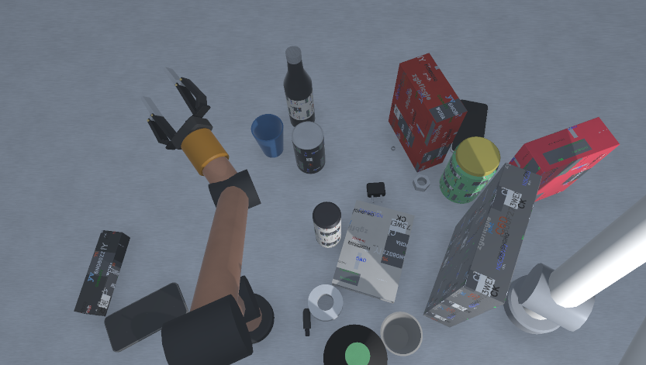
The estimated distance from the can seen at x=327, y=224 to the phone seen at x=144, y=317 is 16.1 inches.
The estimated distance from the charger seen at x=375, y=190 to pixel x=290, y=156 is 8.4 inches.
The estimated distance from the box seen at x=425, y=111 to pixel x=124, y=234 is 25.8 inches.
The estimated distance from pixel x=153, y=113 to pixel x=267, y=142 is 9.3 inches.
